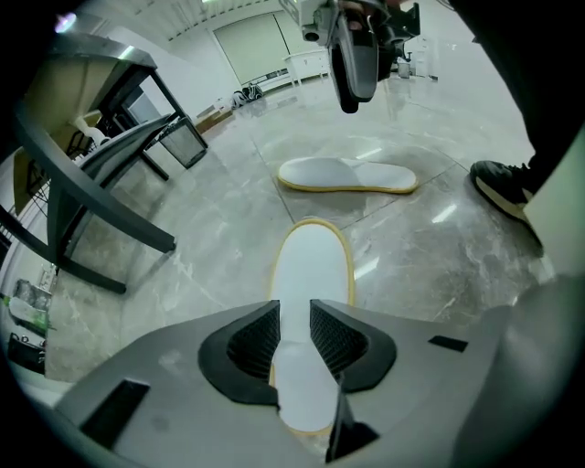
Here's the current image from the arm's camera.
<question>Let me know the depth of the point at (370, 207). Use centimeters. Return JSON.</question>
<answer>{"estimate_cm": 19.9}</answer>
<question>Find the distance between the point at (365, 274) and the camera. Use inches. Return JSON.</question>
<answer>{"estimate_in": 6.1}</answer>
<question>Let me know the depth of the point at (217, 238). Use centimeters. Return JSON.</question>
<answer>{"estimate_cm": 27.0}</answer>
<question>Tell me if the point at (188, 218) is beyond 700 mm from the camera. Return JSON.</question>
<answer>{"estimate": false}</answer>
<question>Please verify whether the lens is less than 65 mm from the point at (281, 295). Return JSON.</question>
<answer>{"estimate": false}</answer>
